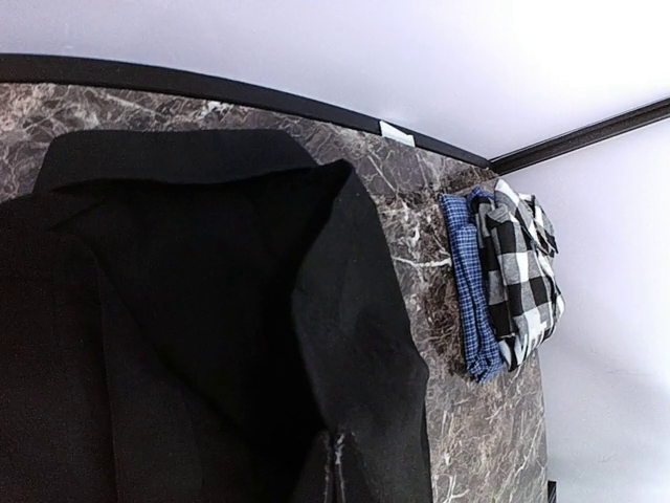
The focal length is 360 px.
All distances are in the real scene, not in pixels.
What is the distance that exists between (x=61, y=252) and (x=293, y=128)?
0.601ft

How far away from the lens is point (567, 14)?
0.702 feet

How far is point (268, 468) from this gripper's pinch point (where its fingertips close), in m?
0.096

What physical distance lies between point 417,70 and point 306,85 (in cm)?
10.4

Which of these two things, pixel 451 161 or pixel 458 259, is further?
pixel 451 161

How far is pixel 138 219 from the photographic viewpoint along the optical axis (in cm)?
15.0

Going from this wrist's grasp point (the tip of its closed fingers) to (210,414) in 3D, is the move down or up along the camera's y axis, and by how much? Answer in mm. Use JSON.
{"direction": "down", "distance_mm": 22}

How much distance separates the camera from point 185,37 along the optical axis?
0.186 meters

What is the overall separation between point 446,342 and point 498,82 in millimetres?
285

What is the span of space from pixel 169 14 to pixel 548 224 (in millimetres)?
543

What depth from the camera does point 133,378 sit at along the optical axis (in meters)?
0.123

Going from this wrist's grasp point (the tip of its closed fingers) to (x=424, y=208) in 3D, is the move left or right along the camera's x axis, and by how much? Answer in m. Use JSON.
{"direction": "right", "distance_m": 0.100}

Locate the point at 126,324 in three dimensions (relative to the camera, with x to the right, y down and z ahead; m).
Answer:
(-0.083, 0.030, 0.132)

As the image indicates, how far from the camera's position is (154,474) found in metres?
0.111

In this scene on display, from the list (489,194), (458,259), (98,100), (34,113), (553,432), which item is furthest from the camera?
(553,432)

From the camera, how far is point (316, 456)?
0.247 ft

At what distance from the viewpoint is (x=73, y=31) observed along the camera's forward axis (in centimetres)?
14.1

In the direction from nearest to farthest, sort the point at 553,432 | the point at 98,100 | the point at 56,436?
the point at 56,436 → the point at 98,100 → the point at 553,432

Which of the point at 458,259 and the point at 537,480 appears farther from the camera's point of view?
the point at 537,480

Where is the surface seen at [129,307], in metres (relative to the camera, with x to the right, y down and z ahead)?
(-0.085, 0.024, 0.138)

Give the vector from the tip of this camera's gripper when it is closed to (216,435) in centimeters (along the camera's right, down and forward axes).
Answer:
(-5.4, 3.2, 5.7)

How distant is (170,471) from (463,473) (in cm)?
32.5

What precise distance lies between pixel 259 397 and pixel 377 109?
30.4 cm

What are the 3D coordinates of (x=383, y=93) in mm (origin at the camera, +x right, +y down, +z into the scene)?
(57, -155, 325)

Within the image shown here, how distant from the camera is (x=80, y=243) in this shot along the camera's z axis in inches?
4.89

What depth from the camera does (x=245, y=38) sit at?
205 mm

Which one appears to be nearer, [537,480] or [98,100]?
[98,100]
